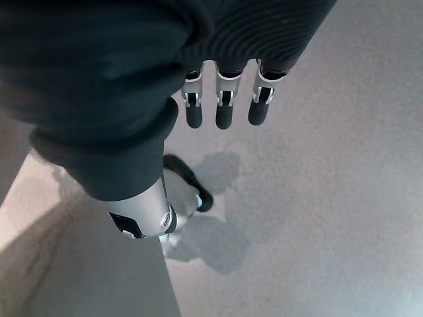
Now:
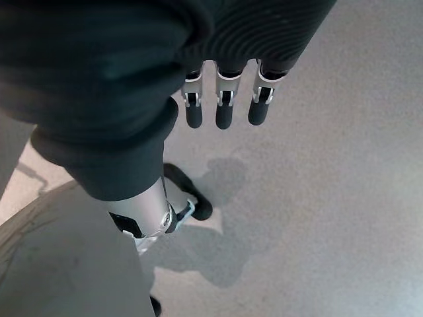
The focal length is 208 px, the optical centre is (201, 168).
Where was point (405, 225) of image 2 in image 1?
[412, 238]
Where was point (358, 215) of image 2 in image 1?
[368, 225]
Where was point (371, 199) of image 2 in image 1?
[381, 210]
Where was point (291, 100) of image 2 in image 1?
[311, 104]
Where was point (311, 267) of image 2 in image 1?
[317, 272]
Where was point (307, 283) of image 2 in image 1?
[311, 287]
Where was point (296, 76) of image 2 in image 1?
[318, 80]
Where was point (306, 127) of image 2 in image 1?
[324, 133]
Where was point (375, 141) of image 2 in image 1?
[392, 153]
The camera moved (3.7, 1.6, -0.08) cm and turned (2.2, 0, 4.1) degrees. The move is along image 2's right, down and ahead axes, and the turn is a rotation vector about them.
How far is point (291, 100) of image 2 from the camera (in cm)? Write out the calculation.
In image 1: (311, 104)
Lens distortion: small
Corrected for the turn = (311, 104) rotated by (-2.2, 0, -4.1) degrees = (305, 105)
Parallax in x = 305 - 291 = 14 px
Pixels from centre = 305 - 201 = 104 px
Depth = (focal length * move right - pixels from centre * move ahead) / parallax = (208 * 3.7 - 104 * (-0.08)) / 14 = (769.6 - (-8.32)) / 14 = 777.92 / 14 = 55.6 cm
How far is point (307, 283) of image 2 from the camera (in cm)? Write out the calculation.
In image 1: (311, 287)
Lens distortion: small
Corrected for the turn = (311, 287) rotated by (-2.2, 0, -4.1) degrees = (322, 289)
Parallax in x = 322 - 307 = 15 px
Pixels from centre = 322 - 201 = 121 px
Depth = (focal length * move right - pixels from centre * move ahead) / parallax = (208 * 3.7 - 121 * (-0.08)) / 15 = (769.6 - (-9.68)) / 15 = 779.28 / 15 = 52.0 cm
